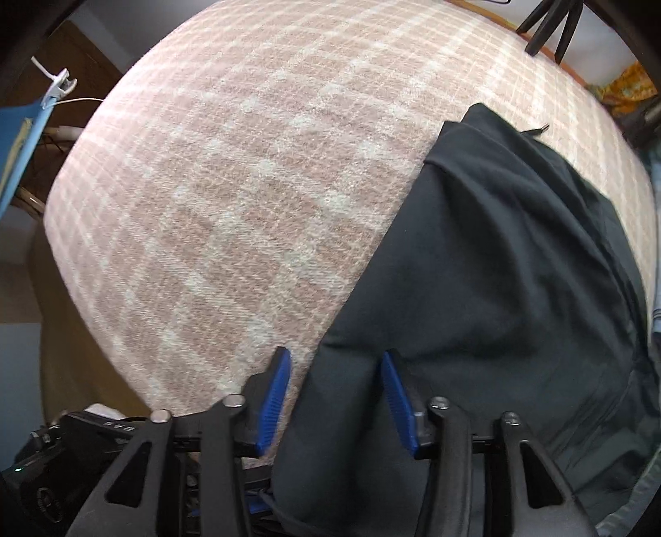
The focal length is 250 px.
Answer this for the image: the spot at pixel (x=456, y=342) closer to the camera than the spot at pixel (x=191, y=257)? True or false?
True.
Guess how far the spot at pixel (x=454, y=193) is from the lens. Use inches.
Approx. 4.8 in.
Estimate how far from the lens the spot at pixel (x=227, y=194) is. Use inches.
Approx. 5.5 in.
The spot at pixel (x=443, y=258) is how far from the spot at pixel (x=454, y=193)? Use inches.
Approx. 1.5 in.
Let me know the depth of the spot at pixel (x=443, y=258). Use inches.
Approx. 4.8 in.
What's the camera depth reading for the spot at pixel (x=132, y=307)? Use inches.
Approx. 5.4 in.
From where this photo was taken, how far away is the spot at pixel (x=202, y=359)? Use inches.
Approx. 5.2 in.
